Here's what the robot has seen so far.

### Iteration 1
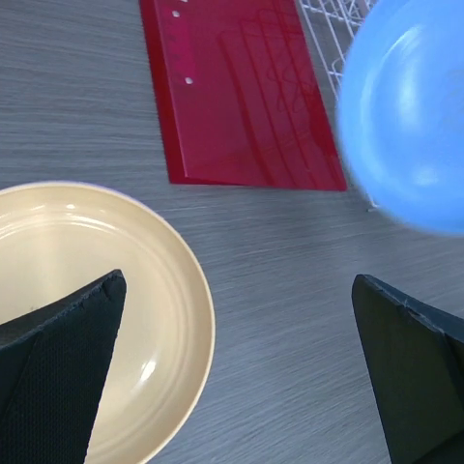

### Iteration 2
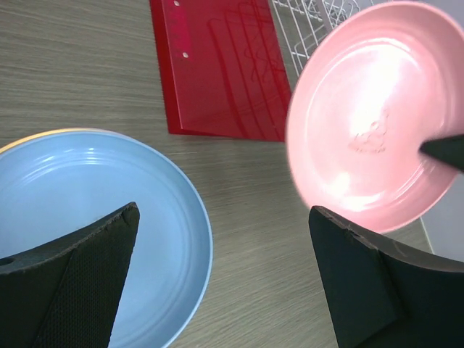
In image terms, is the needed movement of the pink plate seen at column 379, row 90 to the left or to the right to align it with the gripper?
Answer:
left
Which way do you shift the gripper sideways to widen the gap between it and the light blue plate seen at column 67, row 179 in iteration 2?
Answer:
right
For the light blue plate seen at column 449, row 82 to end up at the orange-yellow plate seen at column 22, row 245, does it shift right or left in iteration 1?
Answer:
left
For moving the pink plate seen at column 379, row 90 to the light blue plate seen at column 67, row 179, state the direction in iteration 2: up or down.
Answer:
down
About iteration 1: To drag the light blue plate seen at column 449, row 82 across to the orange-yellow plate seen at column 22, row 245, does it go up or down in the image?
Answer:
down
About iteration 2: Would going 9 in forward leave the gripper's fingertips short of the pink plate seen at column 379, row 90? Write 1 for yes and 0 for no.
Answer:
0
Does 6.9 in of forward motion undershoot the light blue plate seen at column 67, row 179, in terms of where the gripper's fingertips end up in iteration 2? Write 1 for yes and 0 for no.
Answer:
0
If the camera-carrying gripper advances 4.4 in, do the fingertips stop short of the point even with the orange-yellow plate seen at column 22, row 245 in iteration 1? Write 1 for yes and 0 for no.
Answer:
0
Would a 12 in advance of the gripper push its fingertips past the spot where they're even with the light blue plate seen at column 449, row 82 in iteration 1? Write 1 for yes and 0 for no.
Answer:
1
